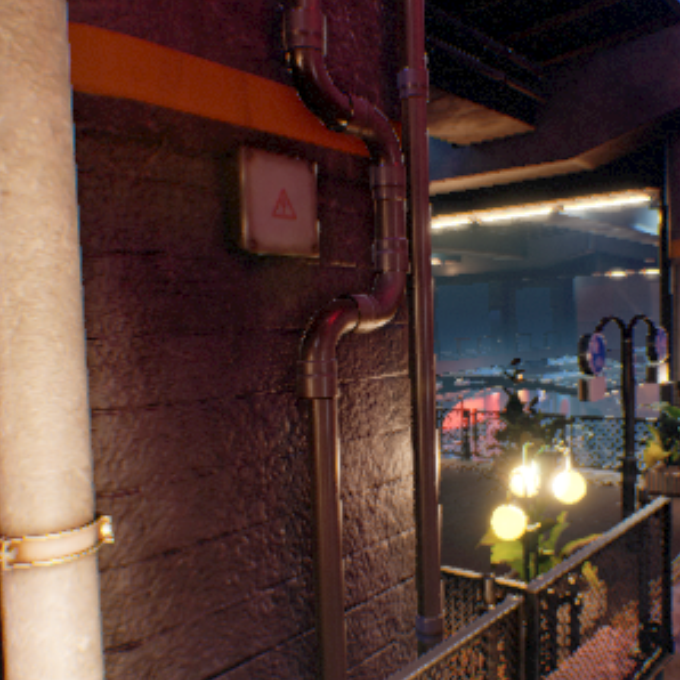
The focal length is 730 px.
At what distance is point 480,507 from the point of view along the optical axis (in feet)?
42.9

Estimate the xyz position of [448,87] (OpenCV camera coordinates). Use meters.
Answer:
(2.07, -4.68, 13.61)

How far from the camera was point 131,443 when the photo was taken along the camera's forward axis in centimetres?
386

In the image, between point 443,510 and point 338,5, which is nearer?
point 338,5

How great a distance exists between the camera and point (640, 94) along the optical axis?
1458 cm

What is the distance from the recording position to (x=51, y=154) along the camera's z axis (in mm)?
1654

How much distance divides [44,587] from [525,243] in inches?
2042

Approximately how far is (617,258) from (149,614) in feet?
161

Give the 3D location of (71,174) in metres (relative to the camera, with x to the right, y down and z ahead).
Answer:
(-0.59, -0.37, 1.71)

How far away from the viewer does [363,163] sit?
17.0 feet

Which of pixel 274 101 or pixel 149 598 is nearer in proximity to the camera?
pixel 149 598

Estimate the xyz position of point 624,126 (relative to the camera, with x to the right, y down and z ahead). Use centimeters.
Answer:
(594, -441, 1483)

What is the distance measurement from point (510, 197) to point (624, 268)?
3316 centimetres

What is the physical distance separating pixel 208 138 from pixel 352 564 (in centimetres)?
298

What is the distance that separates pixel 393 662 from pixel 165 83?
4.29 meters

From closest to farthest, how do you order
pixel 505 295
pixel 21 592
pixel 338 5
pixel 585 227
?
pixel 21 592 < pixel 338 5 < pixel 585 227 < pixel 505 295

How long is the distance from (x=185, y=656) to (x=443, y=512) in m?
9.33

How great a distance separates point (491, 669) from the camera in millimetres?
3595

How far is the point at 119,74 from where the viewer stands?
3.78 meters

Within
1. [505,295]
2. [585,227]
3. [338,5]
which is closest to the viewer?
[338,5]

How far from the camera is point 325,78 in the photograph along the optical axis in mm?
4494

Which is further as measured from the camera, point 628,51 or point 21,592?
point 628,51

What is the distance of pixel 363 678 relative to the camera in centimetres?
519
